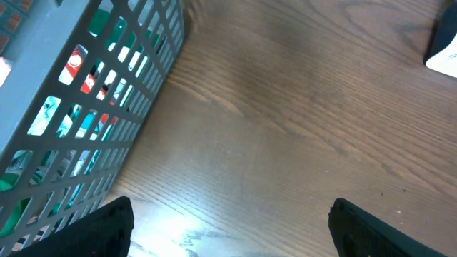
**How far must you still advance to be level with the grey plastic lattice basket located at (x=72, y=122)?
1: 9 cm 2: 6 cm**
1

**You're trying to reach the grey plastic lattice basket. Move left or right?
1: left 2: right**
1

